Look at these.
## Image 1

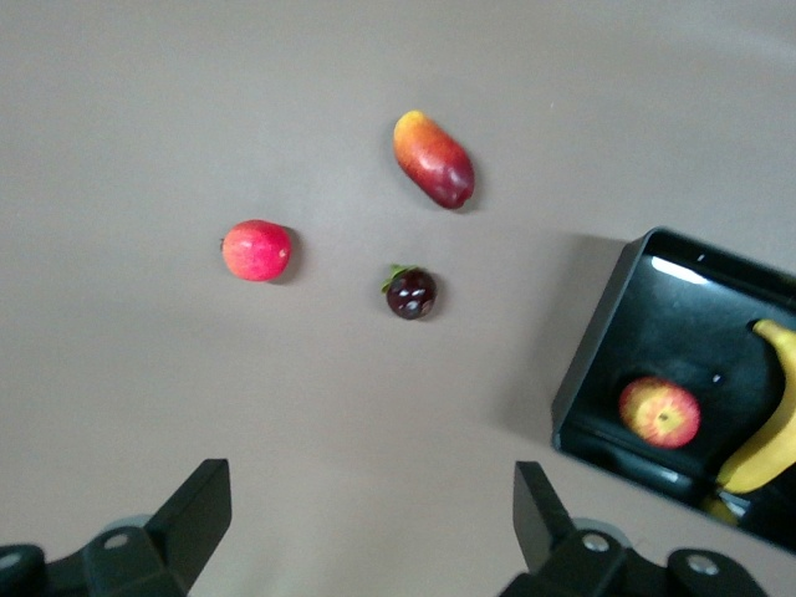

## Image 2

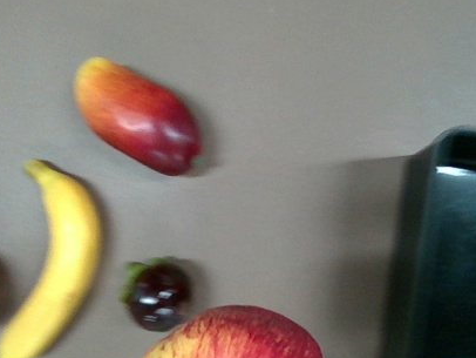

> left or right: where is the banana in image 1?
Right
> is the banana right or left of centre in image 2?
Left
